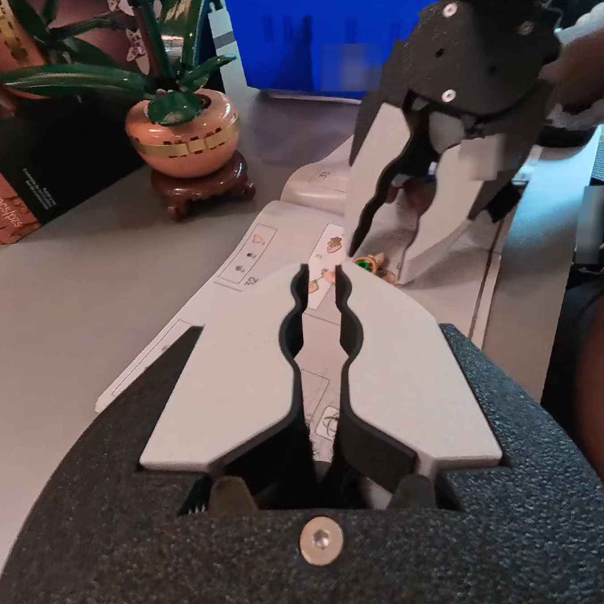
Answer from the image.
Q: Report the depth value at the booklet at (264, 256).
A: That's 0.261m.
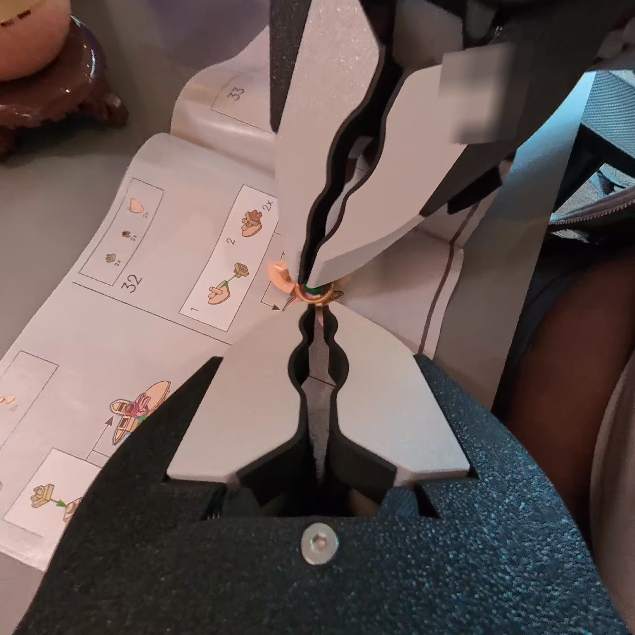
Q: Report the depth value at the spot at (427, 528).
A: That's 0.050m.
